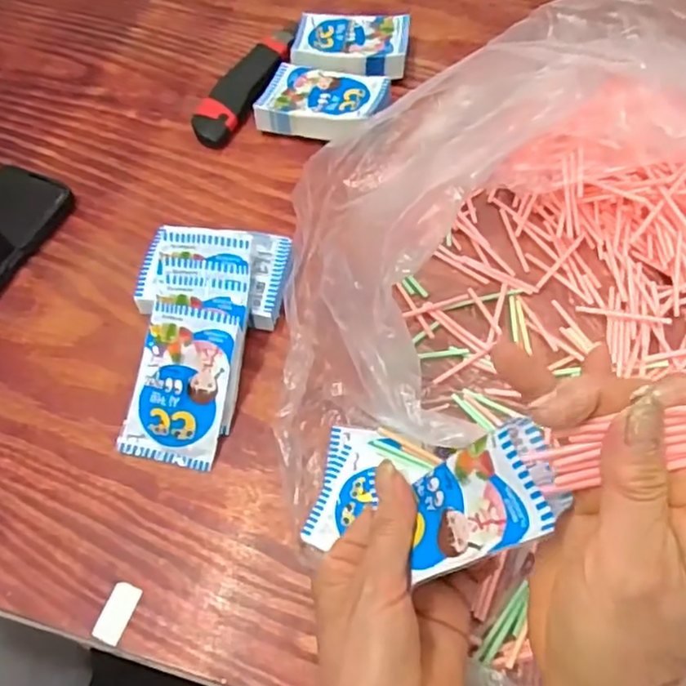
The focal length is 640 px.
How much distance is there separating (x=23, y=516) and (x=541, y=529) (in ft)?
1.092

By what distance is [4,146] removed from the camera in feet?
1.921

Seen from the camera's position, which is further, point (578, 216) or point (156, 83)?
point (156, 83)

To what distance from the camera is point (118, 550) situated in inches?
15.74

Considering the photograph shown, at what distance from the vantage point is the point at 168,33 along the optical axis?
660 millimetres

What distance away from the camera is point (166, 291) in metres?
0.448

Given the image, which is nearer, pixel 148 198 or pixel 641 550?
pixel 641 550

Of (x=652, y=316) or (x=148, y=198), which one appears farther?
(x=148, y=198)

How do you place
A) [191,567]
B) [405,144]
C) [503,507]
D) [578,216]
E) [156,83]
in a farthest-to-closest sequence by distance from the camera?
[156,83], [578,216], [405,144], [191,567], [503,507]

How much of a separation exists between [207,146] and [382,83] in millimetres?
166

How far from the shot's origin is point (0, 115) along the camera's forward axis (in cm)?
60.7

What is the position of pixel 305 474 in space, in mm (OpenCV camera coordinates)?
(-24, 84, 410)

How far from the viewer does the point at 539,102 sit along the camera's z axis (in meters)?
0.388

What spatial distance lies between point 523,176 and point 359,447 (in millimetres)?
241

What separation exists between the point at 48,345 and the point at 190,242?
135 mm

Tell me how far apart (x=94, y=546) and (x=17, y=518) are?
0.189ft

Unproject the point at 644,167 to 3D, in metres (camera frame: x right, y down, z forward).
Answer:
(0.219, -0.127, 0.466)

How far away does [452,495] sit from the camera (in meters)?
0.283

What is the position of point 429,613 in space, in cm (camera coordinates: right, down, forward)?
(4.2, 13.0, 30.9)

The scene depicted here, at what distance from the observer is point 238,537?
39.9 centimetres

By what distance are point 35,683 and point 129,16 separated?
0.630 meters

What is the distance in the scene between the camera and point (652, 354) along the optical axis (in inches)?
17.02

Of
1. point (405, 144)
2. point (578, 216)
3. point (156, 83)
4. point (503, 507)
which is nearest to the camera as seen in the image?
point (503, 507)
